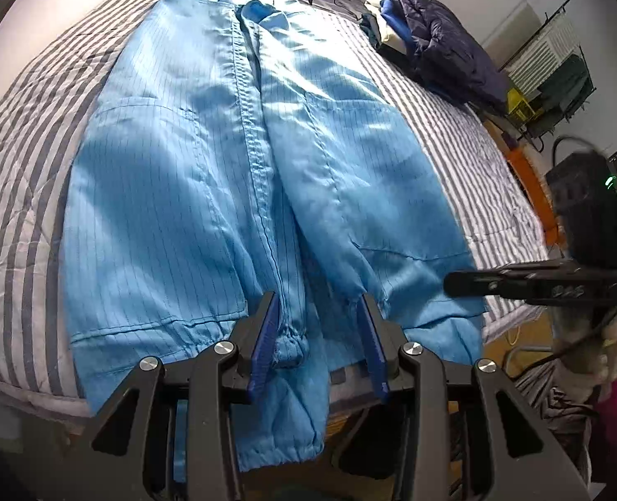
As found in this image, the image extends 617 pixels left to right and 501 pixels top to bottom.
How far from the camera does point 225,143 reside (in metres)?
0.175

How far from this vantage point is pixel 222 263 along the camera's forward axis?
5.46 inches

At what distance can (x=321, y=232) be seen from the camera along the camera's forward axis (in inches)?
6.13

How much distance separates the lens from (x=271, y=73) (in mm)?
205

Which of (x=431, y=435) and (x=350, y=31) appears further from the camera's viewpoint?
(x=350, y=31)

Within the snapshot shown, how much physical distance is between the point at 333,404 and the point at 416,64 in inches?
23.33

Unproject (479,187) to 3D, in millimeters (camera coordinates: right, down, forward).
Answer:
(286, -103, 350)

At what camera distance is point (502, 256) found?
0.308m

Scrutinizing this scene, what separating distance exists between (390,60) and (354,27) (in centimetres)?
17.9

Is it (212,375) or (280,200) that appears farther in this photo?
(280,200)

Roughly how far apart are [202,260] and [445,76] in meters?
0.571

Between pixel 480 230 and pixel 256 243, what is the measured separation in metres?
0.310

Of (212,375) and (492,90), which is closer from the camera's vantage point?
(212,375)

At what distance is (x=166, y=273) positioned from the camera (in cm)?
12.6

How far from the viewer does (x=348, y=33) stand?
1.410 ft

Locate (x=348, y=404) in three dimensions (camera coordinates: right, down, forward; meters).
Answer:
(0.026, 0.104, 0.149)

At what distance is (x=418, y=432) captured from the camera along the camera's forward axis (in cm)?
4.8

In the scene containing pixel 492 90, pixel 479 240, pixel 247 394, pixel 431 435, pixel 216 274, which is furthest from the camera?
pixel 492 90

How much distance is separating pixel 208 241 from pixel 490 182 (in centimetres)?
48.4

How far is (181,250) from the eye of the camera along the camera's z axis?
132 millimetres

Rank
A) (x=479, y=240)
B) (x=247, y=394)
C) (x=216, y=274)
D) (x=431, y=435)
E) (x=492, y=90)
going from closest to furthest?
(x=431, y=435) < (x=247, y=394) < (x=216, y=274) < (x=479, y=240) < (x=492, y=90)

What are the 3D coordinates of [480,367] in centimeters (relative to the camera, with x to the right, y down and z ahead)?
(5.5, 3.9, 6.3)

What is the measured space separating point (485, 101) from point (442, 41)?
18.4cm
